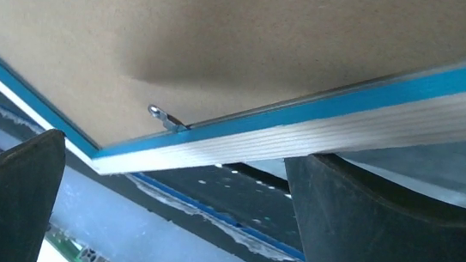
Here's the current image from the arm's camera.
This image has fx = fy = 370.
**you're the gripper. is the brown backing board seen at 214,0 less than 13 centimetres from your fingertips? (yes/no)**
yes

